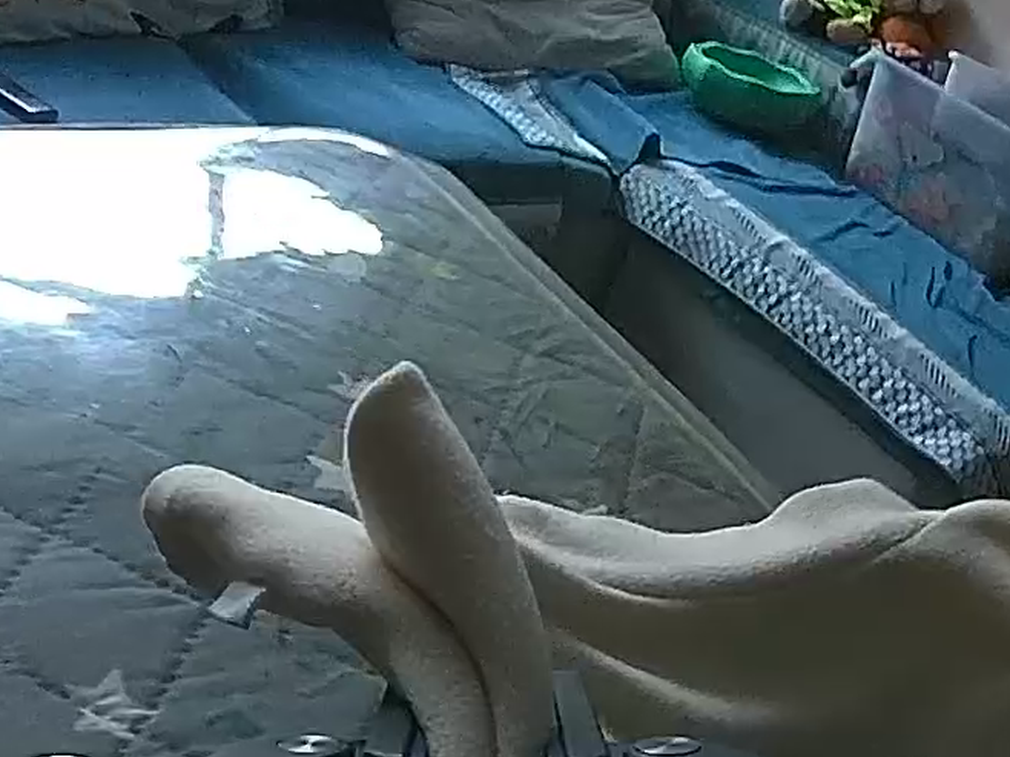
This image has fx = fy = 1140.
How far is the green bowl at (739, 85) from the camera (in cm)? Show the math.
Physical size ≈ 26.1 cm
Opposite edges: (680, 60), (808, 119)
Size in the image = √((808 - 680)² + (119 - 60)²) = 141 px
Distance = focal length · physical size / size in the image = 1140 · 26.1 / 141 = 211.0 cm
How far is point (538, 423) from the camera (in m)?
0.447
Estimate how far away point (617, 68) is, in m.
2.044
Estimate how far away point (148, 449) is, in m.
0.362
